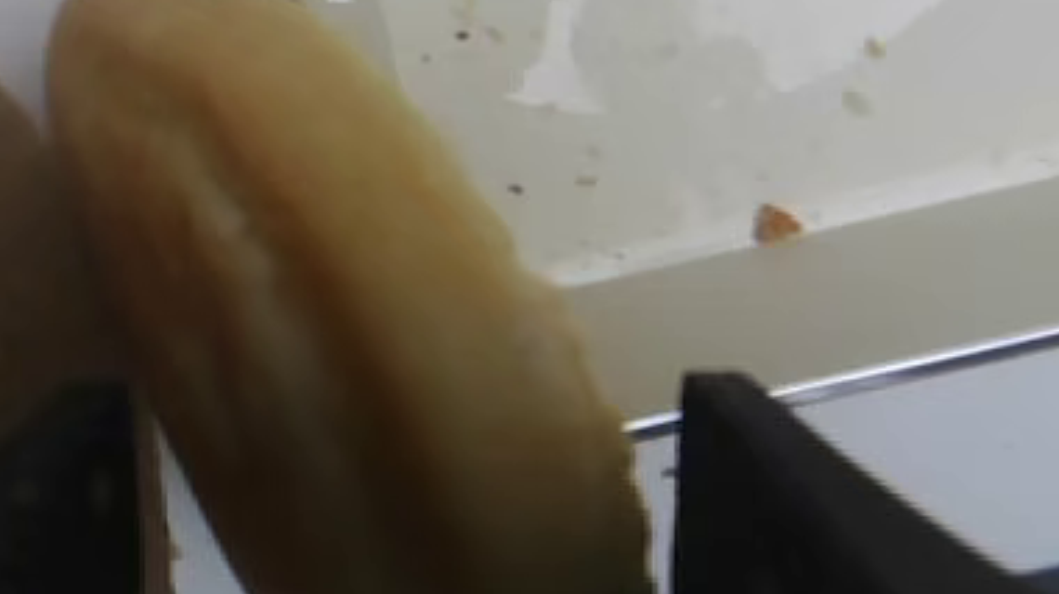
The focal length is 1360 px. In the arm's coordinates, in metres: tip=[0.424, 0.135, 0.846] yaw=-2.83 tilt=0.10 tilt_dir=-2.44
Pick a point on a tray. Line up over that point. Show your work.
Tray: at (954, 241)
Going straight down, the gripper lands at: (410, 477)
Offset right in the image ≈ 0.082 m
Offset up in the image ≈ -0.005 m (measured parallel to the ground, though from here the point appears above the landing spot)
Image right, in the arm's axes = (cos(yaw), sin(yaw)) = (cos(-2.83), sin(-2.83)) = (-0.952, -0.307)
Image up, in the arm's axes = (-sin(yaw), cos(yaw)) = (0.307, -0.952)
Move = offset right × image right + offset up × image up = 0.082 × (-0.952, -0.307) + (-0.005) × (0.307, -0.952) = (-0.080, -0.020) m
New position = tip + move = (0.424, 0.135) + (-0.080, -0.020) = (0.344, 0.115) m
Distance to move = √((-0.080)² + (-0.020)²) = 0.082 m
Lined up already (within 0.02 m)? 0.082 ≥ 0.02, so no
